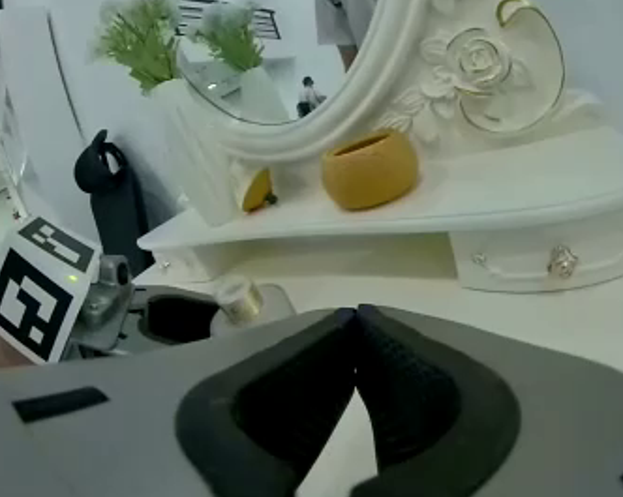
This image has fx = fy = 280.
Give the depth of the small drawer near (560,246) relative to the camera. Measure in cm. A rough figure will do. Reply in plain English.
Its depth is about 16 cm.

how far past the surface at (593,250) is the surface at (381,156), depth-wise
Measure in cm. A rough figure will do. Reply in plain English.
Something like 8 cm.

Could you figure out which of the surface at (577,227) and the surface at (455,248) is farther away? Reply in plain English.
Probably the surface at (455,248).

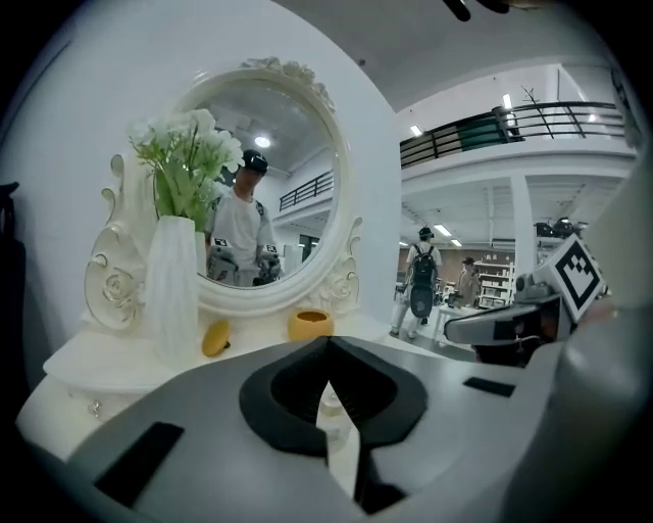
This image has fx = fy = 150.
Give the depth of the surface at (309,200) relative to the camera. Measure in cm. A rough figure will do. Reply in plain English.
Its depth is about 42 cm.

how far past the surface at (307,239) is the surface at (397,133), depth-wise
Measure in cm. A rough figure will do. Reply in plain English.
Something like 32 cm.

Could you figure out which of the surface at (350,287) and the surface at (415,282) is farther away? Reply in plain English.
Probably the surface at (415,282).

